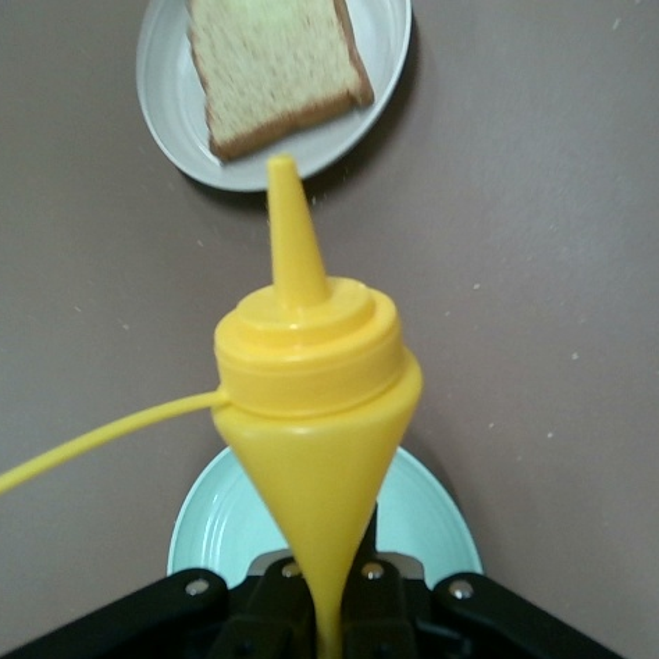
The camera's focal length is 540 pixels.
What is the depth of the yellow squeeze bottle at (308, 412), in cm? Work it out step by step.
Real size ≈ 3.4 cm
Endpoints: (219, 386), (399, 439)
Size in pixels = sqrt((399 - 219)^2 + (439 - 386)^2) = 188 px
Distance from the camera = focal length * real size / size in pixels = 540 * 3.4 / 188 = 9.8 cm
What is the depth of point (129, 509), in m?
0.378
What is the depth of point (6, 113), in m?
0.450
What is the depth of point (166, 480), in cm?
37.1
